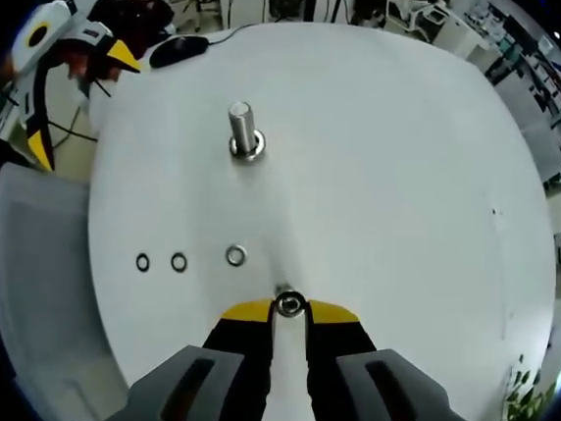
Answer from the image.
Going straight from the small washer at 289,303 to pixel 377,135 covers 21.7 centimeters.
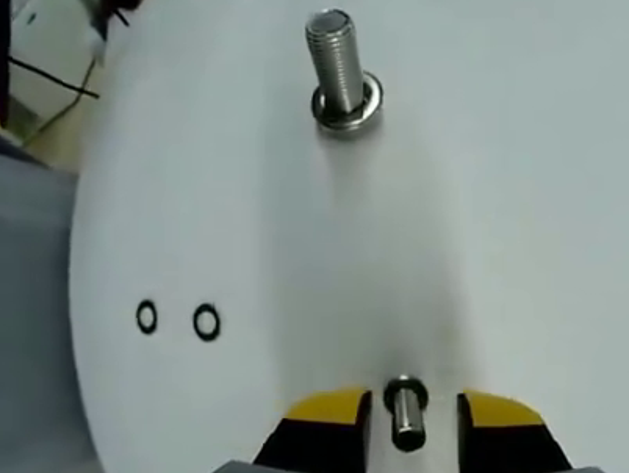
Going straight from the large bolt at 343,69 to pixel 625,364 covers 20.0 centimeters.
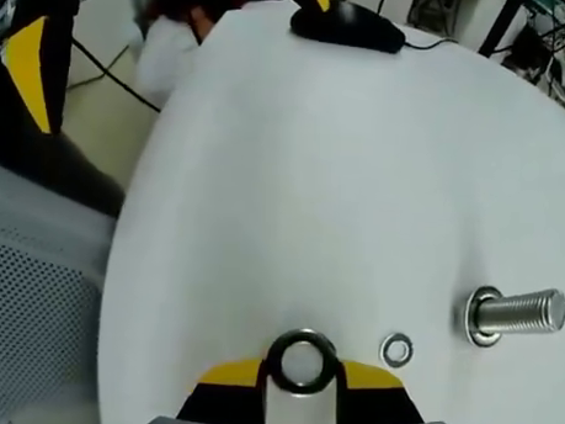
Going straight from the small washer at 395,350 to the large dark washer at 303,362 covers 5.0 centimeters.
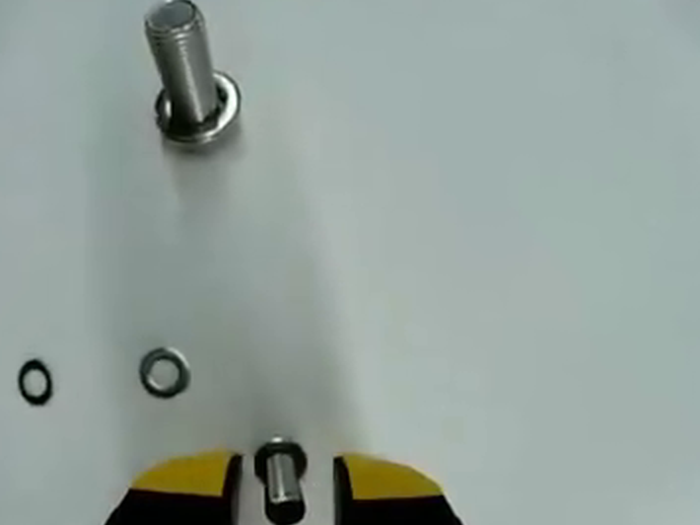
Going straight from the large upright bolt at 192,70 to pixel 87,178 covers 7.5 centimeters.
